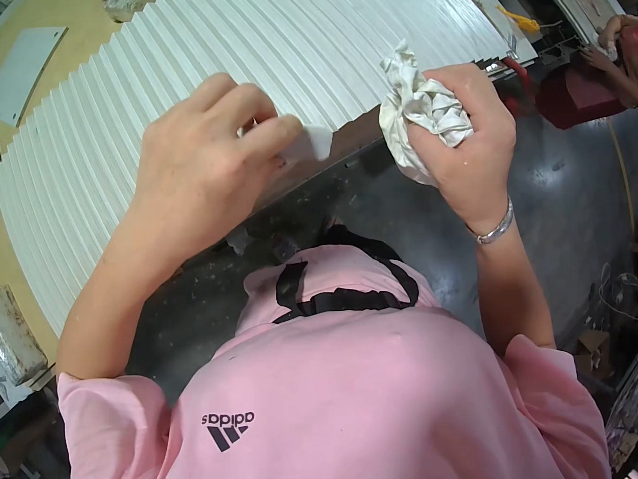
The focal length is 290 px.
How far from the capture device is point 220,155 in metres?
0.14

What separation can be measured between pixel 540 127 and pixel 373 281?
2.00 meters

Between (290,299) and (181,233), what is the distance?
198 mm

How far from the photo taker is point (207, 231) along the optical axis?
0.519 feet

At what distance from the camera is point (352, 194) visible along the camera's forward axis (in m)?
1.36

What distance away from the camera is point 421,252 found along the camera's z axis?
1427mm

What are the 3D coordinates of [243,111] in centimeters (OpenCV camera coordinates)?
(-4.4, -7.6, 15.3)

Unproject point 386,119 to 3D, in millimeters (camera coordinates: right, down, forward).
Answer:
(55, -97, 215)

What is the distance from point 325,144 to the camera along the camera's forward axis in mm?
214

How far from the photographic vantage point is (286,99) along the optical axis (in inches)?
9.59

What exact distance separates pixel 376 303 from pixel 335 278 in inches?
2.63

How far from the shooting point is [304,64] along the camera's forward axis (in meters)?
0.24

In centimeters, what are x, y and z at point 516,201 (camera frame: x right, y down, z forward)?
(113.0, -22.2, 135.5)

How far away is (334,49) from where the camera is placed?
0.794 ft

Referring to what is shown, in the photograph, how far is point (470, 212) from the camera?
196 millimetres
